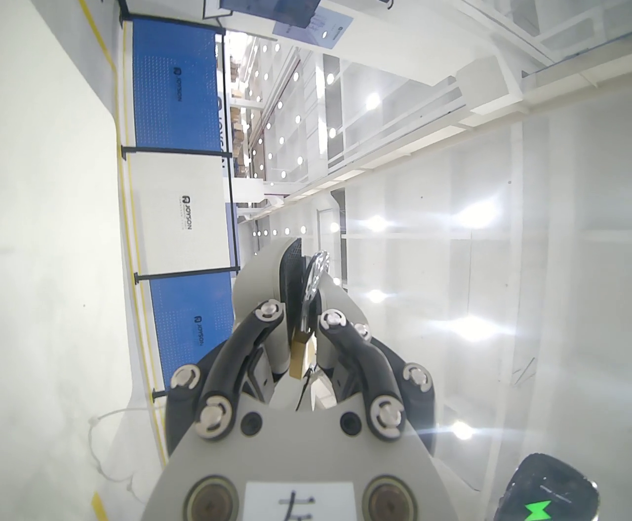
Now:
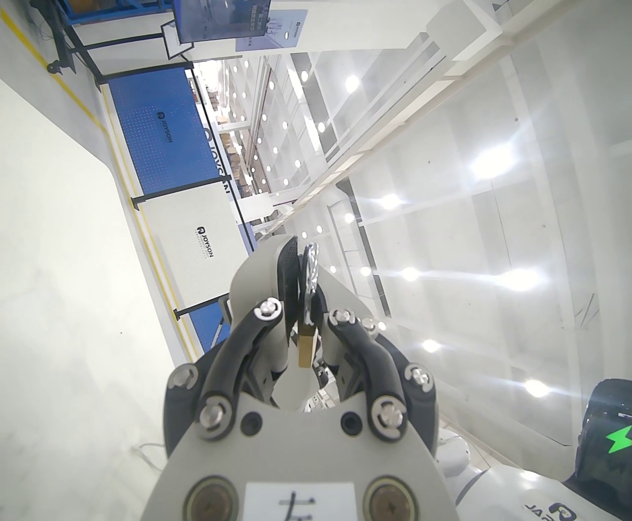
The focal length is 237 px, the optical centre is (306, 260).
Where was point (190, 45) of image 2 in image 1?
[229, 12]
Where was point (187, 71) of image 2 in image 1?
[218, 35]
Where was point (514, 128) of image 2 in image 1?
[506, 189]
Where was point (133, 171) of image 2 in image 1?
[131, 118]
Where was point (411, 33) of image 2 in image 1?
[441, 74]
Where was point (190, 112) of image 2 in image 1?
[208, 77]
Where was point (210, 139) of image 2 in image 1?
[220, 109]
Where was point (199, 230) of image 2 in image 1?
[184, 198]
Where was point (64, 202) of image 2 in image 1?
[64, 151]
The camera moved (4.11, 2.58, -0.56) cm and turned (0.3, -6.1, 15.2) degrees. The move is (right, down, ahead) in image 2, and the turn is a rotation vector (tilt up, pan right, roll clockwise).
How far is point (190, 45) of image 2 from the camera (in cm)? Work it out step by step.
Match in image 1: (229, 12)
Lens distortion: too large to triangulate
Estimated depth ≈ 208.3 cm
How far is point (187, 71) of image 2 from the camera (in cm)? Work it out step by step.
Match in image 1: (218, 35)
Lens distortion: too large to triangulate
Estimated depth ≈ 269.5 cm
